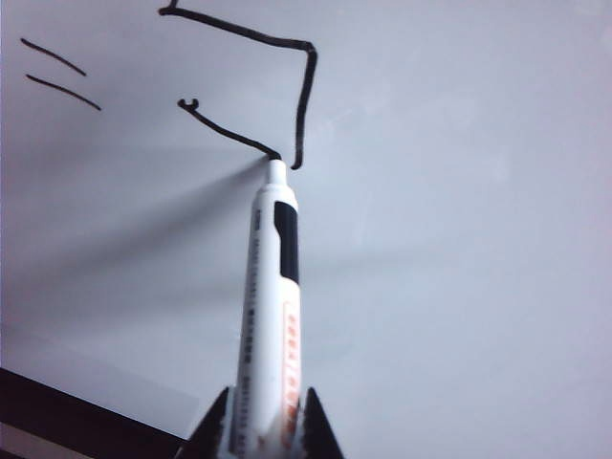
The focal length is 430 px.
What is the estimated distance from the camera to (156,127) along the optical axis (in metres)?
0.168

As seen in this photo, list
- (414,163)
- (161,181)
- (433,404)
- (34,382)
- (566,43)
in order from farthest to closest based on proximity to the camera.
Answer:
(34,382)
(433,404)
(161,181)
(414,163)
(566,43)

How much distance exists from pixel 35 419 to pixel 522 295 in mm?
385

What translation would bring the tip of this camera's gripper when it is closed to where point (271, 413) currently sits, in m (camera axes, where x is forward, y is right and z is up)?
(-0.005, 0.001, -0.001)

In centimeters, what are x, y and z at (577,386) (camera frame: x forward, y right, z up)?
(20.5, 12.5, -7.5)

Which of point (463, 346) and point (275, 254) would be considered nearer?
point (275, 254)

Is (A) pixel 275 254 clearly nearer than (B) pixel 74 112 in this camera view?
Yes

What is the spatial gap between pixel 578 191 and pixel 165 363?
0.840 ft

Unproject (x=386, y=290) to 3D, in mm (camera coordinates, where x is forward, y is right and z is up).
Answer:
(196, 34, -28)

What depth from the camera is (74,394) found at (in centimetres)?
36.1

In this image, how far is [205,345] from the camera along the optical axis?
0.864ft

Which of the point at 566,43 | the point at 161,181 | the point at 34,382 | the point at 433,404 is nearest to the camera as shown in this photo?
the point at 566,43

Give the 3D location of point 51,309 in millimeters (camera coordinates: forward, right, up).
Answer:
(277, -165, -52)

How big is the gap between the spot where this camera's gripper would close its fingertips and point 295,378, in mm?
8

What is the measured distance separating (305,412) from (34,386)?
0.380 meters

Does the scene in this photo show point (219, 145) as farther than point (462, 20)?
Yes

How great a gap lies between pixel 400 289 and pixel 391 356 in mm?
51

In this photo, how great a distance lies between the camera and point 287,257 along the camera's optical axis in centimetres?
12.3

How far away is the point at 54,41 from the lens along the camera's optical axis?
15.5cm

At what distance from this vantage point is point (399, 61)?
0.132 m

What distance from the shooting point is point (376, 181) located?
0.160 metres

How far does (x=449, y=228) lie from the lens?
0.166 metres

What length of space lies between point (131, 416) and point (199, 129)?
0.981 feet

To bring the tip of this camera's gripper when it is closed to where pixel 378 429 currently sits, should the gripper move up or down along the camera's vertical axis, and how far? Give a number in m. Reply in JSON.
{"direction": "down", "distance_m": 0.092}

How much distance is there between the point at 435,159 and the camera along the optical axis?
0.488 feet

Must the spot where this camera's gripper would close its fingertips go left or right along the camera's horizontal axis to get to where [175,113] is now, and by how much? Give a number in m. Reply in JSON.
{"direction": "left", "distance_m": 0.042}

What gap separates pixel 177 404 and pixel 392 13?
1.004 ft
